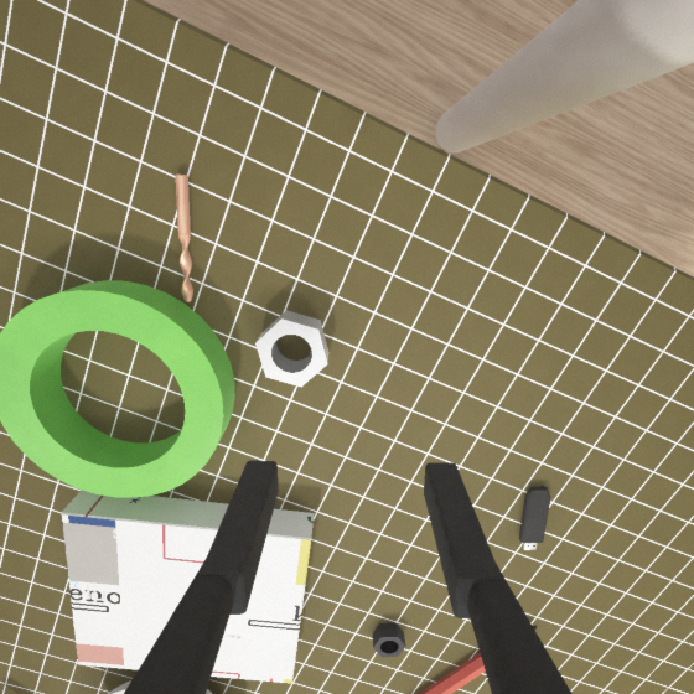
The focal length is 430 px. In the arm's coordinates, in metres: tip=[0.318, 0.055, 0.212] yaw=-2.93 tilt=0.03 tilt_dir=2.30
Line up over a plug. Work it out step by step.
Plug: at (534, 517)
Spot straight below the gripper: (348, 344)
Offset right in the picture ≈ 0.114 m
Offset up in the picture ≈ -0.109 m
Picture right, in the arm's axes = (cos(yaw), sin(yaw)) = (cos(-2.93), sin(-2.93)) = (-0.978, -0.210)
Picture up, in the arm's axes = (-sin(yaw), cos(yaw)) = (0.210, -0.978)
Move = offset right × picture right + offset up × picture up = 0.114 × (-0.978, -0.210) + (-0.109) × (0.210, -0.978) = (-0.134, 0.083) m
Target = tip + move = (0.318, 0.055) + (-0.134, 0.083) = (0.184, 0.138) m
Distance to move = √((-0.134)² + 0.083²) = 0.158 m
Lined up before moving (within 0.02 m)? 0.158 ≥ 0.02, so no
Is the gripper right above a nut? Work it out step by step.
Nut: at (284, 364)
Spot straight below the gripper: (348, 344)
Offset right in the picture ≈ -0.033 m
Offset up in the picture ≈ -0.008 m
Picture right, in the arm's axes = (cos(yaw), sin(yaw)) = (cos(-2.93), sin(-2.93)) = (-0.978, -0.210)
Picture up, in the arm's axes = (-sin(yaw), cos(yaw)) = (0.210, -0.978)
Move = offset right × picture right + offset up × picture up = -0.033 × (-0.978, -0.210) + (-0.008) × (0.210, -0.978) = (0.031, 0.015) m
Target = tip + move = (0.318, 0.055) + (0.031, 0.015) = (0.349, 0.070) m
Distance to move = √(0.031² + 0.015²) = 0.034 m
Lined up (within 0.02 m)? 0.034 ≥ 0.02, so no
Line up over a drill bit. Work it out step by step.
Drill bit: at (184, 233)
Spot straight below the gripper: (348, 344)
Offset right in the picture ≈ -0.079 m
Offset up in the picture ≈ 0.057 m
Picture right, in the arm's axes = (cos(yaw), sin(yaw)) = (cos(-2.93), sin(-2.93)) = (-0.978, -0.210)
Picture up, in the arm's axes = (-sin(yaw), cos(yaw)) = (0.210, -0.978)
Move = offset right × picture right + offset up × picture up = -0.079 × (-0.978, -0.210) + 0.057 × (0.210, -0.978) = (0.089, -0.039) m
Target = tip + move = (0.318, 0.055) + (0.089, -0.039) = (0.407, 0.016) m
Distance to move = √(0.089² + (-0.039)²) = 0.097 m
Lined up before moving (within 0.02 m)? 0.097 ≥ 0.02, so no
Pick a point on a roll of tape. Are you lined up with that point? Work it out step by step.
Roll of tape: at (67, 433)
Spot straight below the gripper: (348, 344)
Offset right in the picture ≈ -0.151 m
Offset up in the picture ≈ -0.045 m
Picture right, in the arm's axes = (cos(yaw), sin(yaw)) = (cos(-2.93), sin(-2.93)) = (-0.978, -0.210)
Picture up, in the arm's axes = (-sin(yaw), cos(yaw)) = (0.210, -0.978)
Move = offset right × picture right + offset up × picture up = -0.151 × (-0.978, -0.210) + (-0.045) × (0.210, -0.978) = (0.138, 0.076) m
Target = tip + move = (0.318, 0.055) + (0.138, 0.076) = (0.456, 0.131) m
Distance to move = √(0.138² + 0.076²) = 0.158 m
Lined up (within 0.02 m)? 0.158 ≥ 0.02, so no
